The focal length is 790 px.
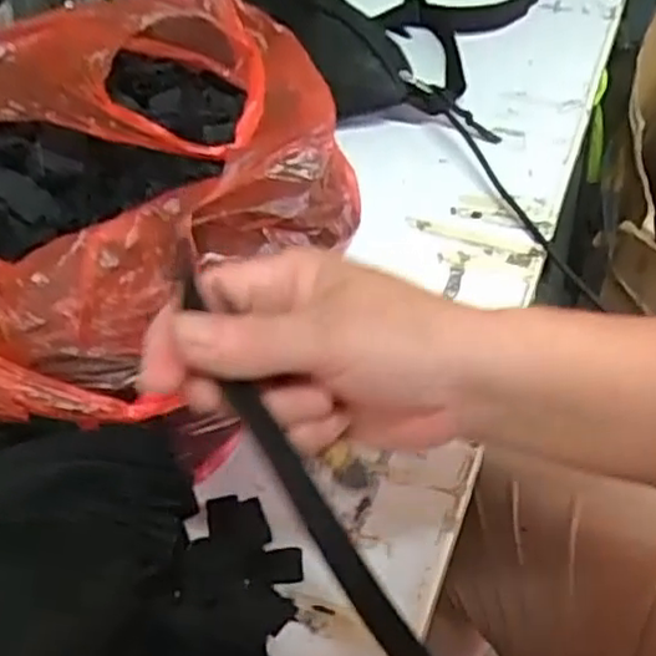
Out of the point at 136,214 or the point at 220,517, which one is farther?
the point at 220,517

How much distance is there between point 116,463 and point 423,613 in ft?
0.591

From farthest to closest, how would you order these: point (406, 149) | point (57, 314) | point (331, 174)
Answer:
point (406, 149) → point (331, 174) → point (57, 314)

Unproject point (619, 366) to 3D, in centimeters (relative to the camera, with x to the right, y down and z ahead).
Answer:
(12.3, 1.6, 32.1)

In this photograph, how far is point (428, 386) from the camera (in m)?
0.295

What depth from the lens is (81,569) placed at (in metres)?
0.377

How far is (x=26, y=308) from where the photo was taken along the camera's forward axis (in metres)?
0.394

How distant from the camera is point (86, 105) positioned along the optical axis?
1.571 ft

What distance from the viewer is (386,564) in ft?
1.428

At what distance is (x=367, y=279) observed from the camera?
30.4cm

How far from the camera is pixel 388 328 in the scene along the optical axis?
0.292 meters

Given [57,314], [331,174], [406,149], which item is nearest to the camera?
[57,314]

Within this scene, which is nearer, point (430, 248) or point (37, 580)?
point (37, 580)

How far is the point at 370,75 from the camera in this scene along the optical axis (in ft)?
2.049

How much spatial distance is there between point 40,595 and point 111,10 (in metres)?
0.341

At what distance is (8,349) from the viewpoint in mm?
400

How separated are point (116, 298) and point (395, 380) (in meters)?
0.168

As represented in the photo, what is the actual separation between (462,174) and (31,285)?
0.361 m

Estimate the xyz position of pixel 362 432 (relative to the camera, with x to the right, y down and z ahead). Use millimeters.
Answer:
(15, 43, 319)

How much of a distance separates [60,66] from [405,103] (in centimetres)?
25.8

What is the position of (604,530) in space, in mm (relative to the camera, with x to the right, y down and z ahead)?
(187, 137, 501)

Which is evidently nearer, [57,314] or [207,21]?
[57,314]

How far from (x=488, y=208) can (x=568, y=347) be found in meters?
0.298
